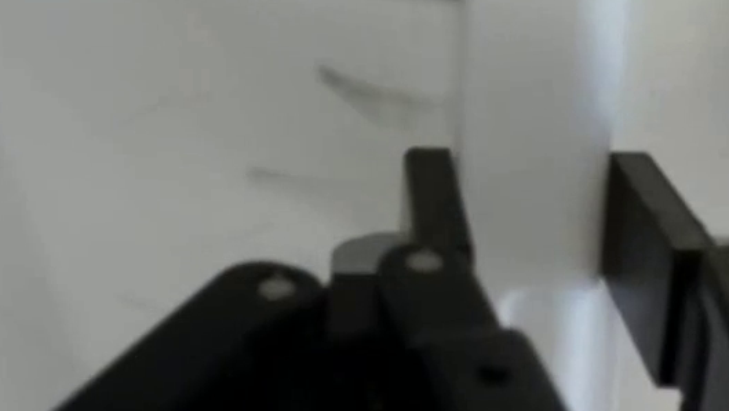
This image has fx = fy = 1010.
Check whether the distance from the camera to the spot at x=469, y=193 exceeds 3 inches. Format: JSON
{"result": true}
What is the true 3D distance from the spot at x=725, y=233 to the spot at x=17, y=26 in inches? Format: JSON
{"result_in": 7.4}
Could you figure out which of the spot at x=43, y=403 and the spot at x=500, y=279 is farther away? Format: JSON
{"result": "spot at x=43, y=403"}
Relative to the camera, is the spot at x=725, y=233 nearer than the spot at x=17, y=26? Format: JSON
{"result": false}
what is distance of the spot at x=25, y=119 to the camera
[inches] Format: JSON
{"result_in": 7.5}
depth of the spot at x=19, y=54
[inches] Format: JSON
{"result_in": 7.3}
